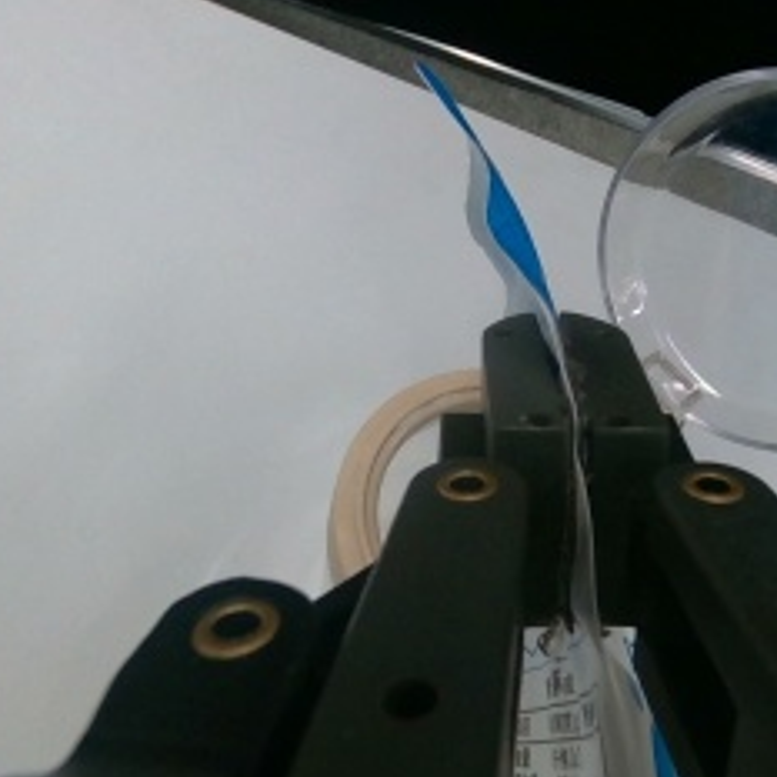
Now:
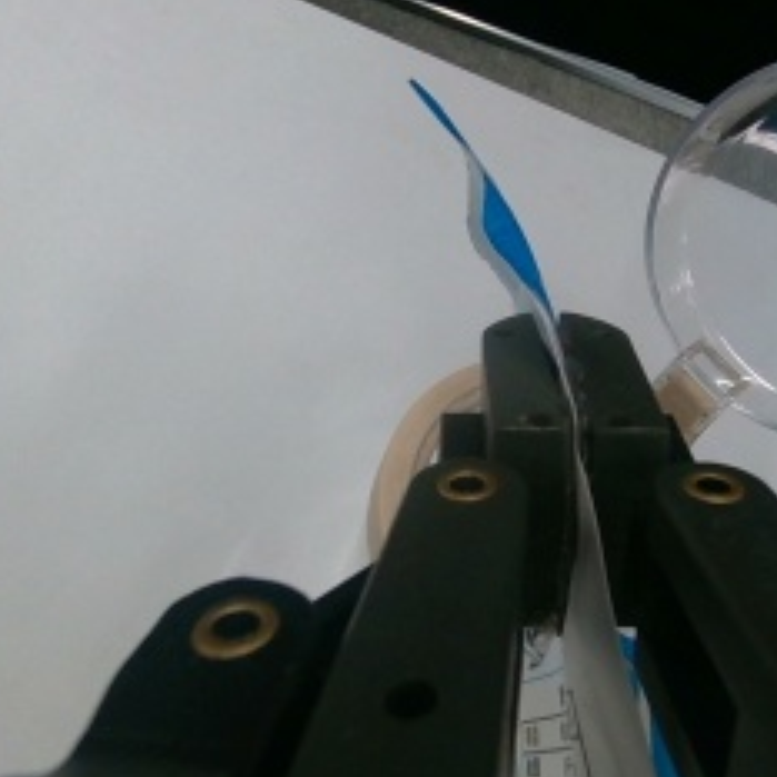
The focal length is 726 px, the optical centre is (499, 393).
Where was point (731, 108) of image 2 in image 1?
[678, 122]
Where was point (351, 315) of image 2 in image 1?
[339, 335]
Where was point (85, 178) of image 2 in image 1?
[88, 205]
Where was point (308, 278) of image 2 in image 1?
[298, 300]
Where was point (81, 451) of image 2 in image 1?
[72, 462]
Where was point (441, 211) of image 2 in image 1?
[430, 237]
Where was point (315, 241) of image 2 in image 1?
[306, 265]
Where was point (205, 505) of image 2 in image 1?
[189, 515]
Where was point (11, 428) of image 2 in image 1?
[6, 440]
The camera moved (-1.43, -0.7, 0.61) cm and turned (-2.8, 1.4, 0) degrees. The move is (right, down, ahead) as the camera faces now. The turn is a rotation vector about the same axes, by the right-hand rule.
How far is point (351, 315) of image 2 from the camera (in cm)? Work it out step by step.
In image 1: (339, 335)
Lens distortion: small
With the camera's turn undone = (339, 335) rotated by (2.8, -1.4, 0) degrees = (319, 299)
Disparity in x = 319 - 351 = -32 px
Pixels from centre = 319 - 499 = -180 px
Depth = (focal length × move right - pixels from centre × move ahead) / disparity = (726 × (-1.43) - (-180) × 0.61) / (-32) = (-1038.18 - (-109.8)) / (-32) = -928.38 / (-32) = 29.0 cm
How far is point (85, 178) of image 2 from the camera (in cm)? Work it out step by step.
In image 1: (88, 205)
Lens distortion: small
With the camera's turn undone = (88, 205) rotated by (2.8, -1.4, 0) degrees = (58, 164)
Disparity in x = 58 - 85 = -27 px
Pixels from centre = 58 - 499 = -441 px
Depth = (focal length × move right - pixels from centre × move ahead) / disparity = (726 × (-1.43) - (-441) × 0.61) / (-27) = (-1038.18 - (-269.01)) / (-27) = -769.17 / (-27) = 28.5 cm
